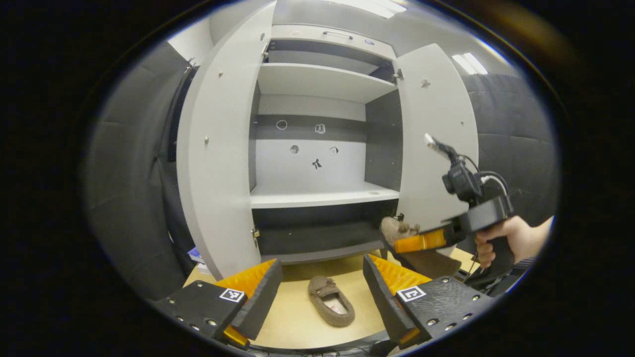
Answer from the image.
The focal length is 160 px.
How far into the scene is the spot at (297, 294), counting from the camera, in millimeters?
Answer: Approx. 387 mm
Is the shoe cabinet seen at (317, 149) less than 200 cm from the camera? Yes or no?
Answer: Yes
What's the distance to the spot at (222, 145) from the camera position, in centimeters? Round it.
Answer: Approx. 18 cm
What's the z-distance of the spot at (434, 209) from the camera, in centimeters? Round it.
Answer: Approx. 36 cm
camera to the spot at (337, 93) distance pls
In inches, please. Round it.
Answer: Approx. 23 in
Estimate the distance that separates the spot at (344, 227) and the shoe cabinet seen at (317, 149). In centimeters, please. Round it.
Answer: Approx. 41 cm
